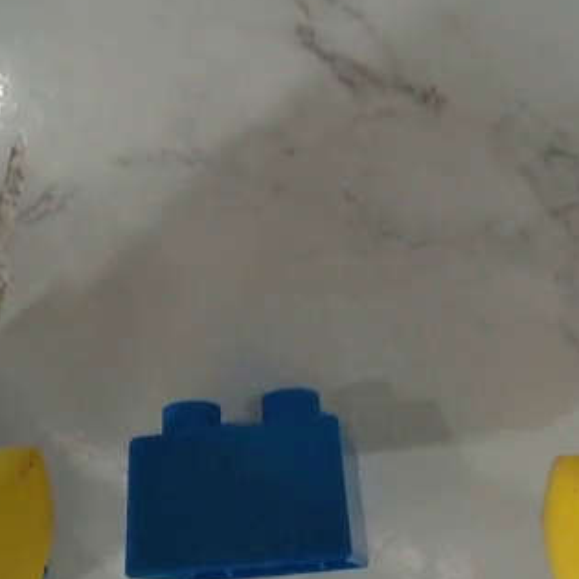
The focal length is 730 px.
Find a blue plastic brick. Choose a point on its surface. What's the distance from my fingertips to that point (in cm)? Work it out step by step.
Where the fingertips would meet: pixel (298, 491), depth ≈ 9.3 cm
Blue plastic brick: pixel (230, 500), depth ≈ 10.2 cm
Forward = object depth − fingertip depth = 10.2 − 9.3 = 0.9 cm
Right of the fingertips ≈ -1.0 cm
Down from the fingertips ≈ 0.5 cm
Distance = √(forward² + right² + down²) = √(0.9² + (-1.0)² + 0.5²) = 1.4 cm
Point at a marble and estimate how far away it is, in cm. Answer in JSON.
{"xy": [443, 100], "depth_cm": 12.8}
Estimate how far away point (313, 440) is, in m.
0.10
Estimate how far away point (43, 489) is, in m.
0.09
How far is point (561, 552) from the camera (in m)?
0.09
